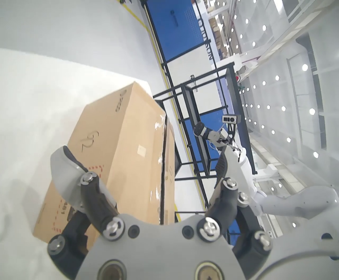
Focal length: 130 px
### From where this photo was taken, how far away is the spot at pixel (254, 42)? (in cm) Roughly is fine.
375 cm.

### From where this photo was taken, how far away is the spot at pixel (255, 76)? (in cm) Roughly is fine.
456 cm.

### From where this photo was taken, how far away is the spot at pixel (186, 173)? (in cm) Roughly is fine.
281 cm.

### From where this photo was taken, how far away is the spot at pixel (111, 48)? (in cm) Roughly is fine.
145 cm.

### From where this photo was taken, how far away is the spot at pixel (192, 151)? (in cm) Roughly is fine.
331 cm.

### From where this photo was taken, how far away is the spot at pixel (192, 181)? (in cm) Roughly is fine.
308 cm.

